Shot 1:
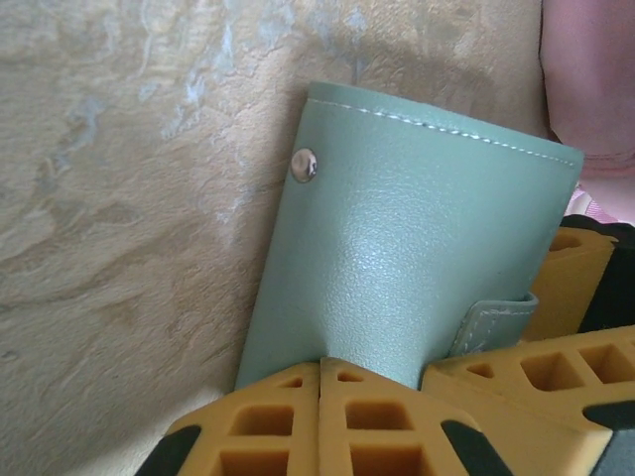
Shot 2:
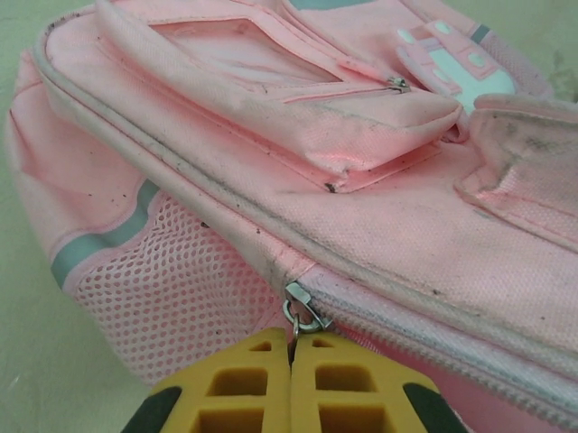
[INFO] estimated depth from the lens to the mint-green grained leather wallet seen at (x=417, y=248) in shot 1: 8.5 cm
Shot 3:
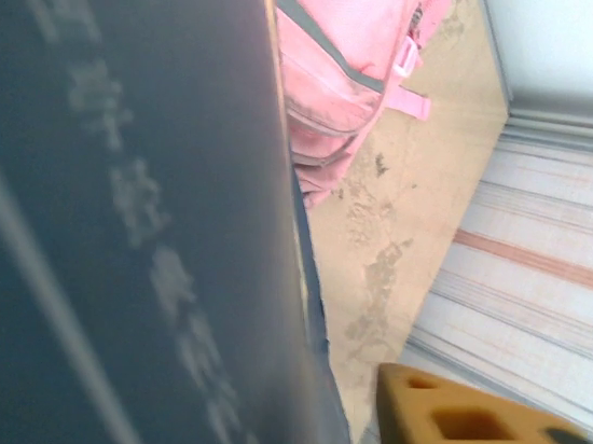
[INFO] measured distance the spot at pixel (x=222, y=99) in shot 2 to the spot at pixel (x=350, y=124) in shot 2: 3.9 cm
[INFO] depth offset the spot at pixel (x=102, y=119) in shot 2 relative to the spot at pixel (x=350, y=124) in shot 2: 2.3 cm
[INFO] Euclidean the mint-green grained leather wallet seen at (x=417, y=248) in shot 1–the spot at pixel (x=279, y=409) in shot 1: 4.4 cm
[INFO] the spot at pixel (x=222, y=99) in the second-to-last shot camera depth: 10.7 cm
